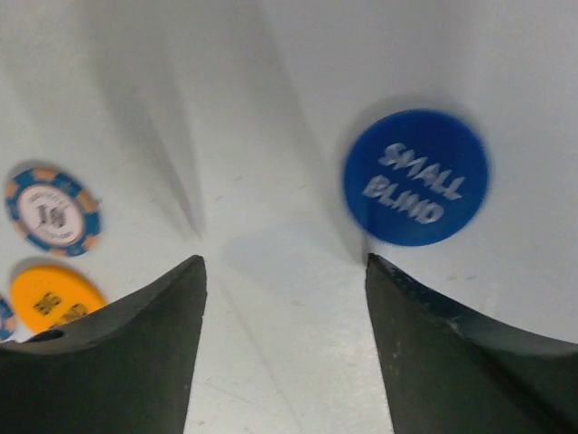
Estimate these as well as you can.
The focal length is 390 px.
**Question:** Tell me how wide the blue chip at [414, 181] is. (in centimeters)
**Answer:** approx. 4.7 centimeters

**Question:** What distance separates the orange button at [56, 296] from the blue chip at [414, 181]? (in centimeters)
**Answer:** approx. 16.5 centimeters

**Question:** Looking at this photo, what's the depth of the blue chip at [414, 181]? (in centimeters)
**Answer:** approx. 13.0 centimeters

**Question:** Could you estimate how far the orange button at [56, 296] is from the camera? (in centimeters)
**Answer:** approx. 17.9 centimeters

